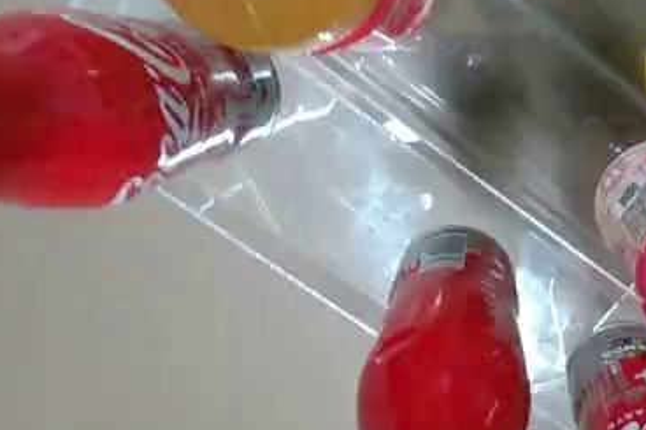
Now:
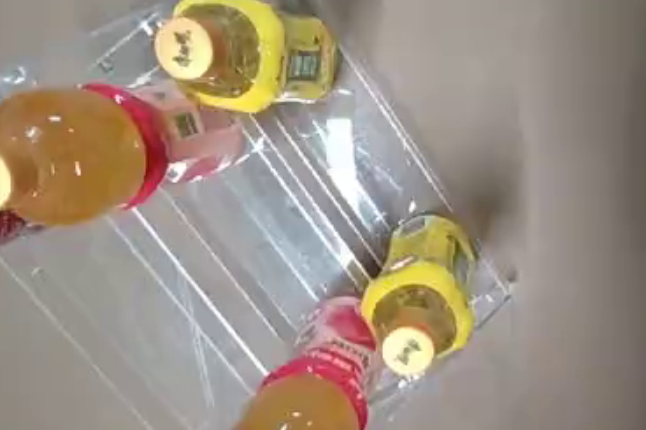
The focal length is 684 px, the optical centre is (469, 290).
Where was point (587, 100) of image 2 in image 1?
out of view
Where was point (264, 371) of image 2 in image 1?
[519, 313]
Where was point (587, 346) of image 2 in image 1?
out of view
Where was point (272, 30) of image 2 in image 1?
out of view
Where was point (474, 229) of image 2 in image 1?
out of view
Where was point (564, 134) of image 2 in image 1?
out of view
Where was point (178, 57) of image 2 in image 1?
out of view
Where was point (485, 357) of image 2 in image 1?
out of view
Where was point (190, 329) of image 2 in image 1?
hidden
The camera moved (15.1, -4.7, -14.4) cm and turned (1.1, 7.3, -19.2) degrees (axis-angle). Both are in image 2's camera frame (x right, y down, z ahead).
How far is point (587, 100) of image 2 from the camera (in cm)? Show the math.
Match in image 1: out of view, so can't triangulate
Depth ≈ 53.7 cm
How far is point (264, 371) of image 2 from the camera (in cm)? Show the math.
Match in image 1: (519, 313)
Lens distortion: small
With the camera's turn undone = (519, 313) rotated by (-1.1, -7.3, 19.2) degrees = (421, 327)
Parallax in x = 421 - 264 = 157 px
Pixels from centre = 421 - 469 = -48 px
Depth = (focal length × move right - pixels from centre × move ahead) / parallax = (684 × 15.1 - (-48) × (-14.4)) / 157 = (10328.4 - 691.2) / 157 = 9637.2 / 157 = 61.4 cm
